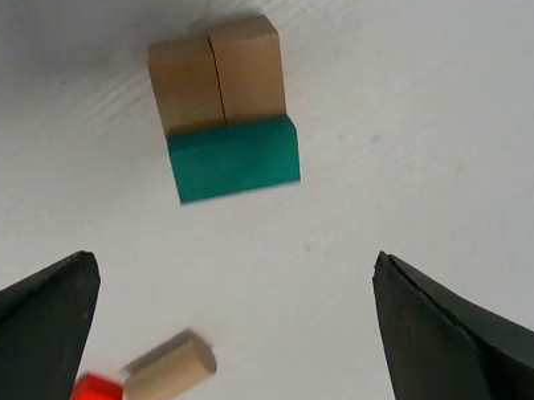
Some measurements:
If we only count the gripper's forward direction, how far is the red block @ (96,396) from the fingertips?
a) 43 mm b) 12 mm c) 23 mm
c
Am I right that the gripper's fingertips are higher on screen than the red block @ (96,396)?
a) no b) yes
b
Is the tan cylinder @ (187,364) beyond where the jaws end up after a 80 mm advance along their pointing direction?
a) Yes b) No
b
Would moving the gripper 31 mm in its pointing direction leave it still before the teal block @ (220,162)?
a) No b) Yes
b
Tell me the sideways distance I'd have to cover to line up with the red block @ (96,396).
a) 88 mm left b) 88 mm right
a
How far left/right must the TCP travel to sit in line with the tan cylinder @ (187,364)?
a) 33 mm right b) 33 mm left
b
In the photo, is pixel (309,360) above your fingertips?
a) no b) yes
a
